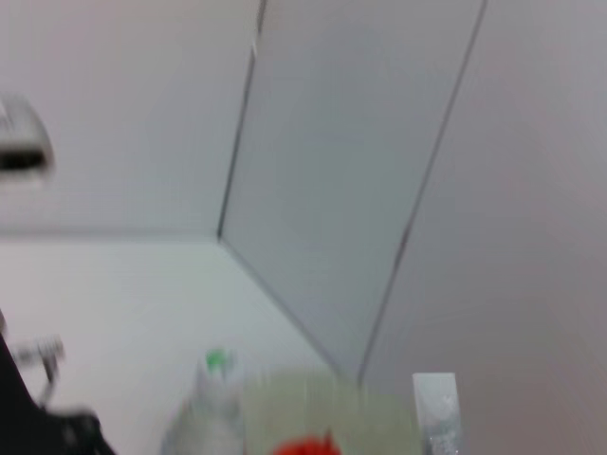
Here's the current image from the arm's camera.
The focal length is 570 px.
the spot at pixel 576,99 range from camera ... 448mm
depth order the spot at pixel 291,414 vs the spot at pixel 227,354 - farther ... the spot at pixel 291,414
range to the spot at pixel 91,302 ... 700mm
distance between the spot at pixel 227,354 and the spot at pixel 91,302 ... 385mm
